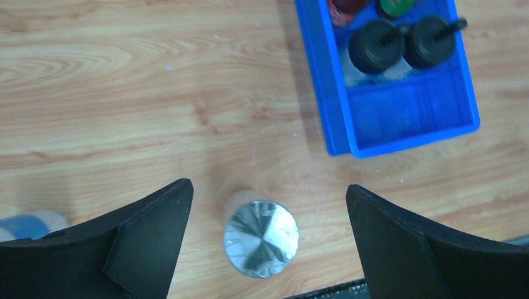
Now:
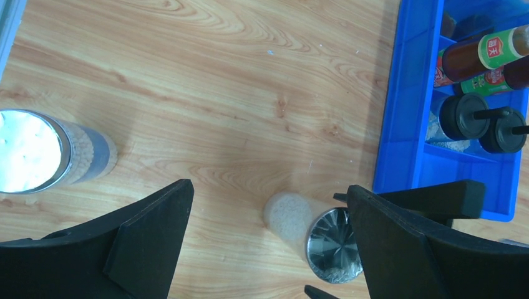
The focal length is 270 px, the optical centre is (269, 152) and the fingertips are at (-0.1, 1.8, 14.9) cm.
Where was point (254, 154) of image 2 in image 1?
[193, 169]
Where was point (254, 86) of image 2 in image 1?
[166, 106]
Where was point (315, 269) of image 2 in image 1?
[245, 271]
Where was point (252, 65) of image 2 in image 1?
[157, 87]
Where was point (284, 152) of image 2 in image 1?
[222, 155]
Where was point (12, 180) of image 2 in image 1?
out of view
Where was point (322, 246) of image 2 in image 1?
[241, 247]
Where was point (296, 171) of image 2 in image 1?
[241, 167]
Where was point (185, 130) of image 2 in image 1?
[119, 175]
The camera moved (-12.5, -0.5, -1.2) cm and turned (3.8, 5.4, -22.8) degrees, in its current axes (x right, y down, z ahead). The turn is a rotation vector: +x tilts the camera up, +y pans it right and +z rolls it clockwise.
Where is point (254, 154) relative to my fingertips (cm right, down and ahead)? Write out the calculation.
Same point in image 1: (193, 169)
Lens distortion: small
Corrected for the turn = (193, 169) rotated by (-3.8, -5.4, 22.8) degrees = (161, 150)
Parallax in x = 161 - 254 = -93 px
Pixels from centre = 161 - 269 = -108 px
Depth = (focal length * move right - pixels from centre * move ahead) / parallax = (270 * (-12.5) - (-108) * (-1.2)) / (-93) = (-3375 - 129.6) / (-93) = -3504.6 / (-93) = 37.7 cm
Right of the camera = (x - centre x) * depth / focal length = (254 - 269) * 37.7 / 270 = -2.1 cm
Down from the camera = (y - centre y) * depth / focal length = (154 - 152) * 37.7 / 270 = 0.3 cm
From the fingertips = (right, down, depth) - fingertips = (-2.1, 0.3, 37.7) - (-0.1, 1.8, 14.9) = (-2.0, -1.5, 22.8) cm
Between the fingers? no
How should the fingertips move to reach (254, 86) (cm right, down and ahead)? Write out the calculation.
Same point in image 1: (166, 106)
Lens distortion: small
Corrected for the turn = (166, 106) rotated by (-3.8, -5.4, 22.8) degrees = (161, 80)
Parallax in x = 161 - 254 = -93 px
Pixels from centre = 161 - 269 = -108 px
Depth = (focal length * move right - pixels from centre * move ahead) / parallax = (270 * (-12.5) - (-108) * (-1.2)) / (-93) = (-3375 - 129.6) / (-93) = -3504.6 / (-93) = 37.7 cm
Right of the camera = (x - centre x) * depth / focal length = (254 - 269) * 37.7 / 270 = -2.1 cm
Down from the camera = (y - centre y) * depth / focal length = (86 - 152) * 37.7 / 270 = -9.2 cm
From the fingertips = (right, down, depth) - fingertips = (-2.1, -9.2, 37.7) - (-0.1, 1.8, 14.9) = (-2.0, -11.0, 22.8) cm
Between the fingers? no
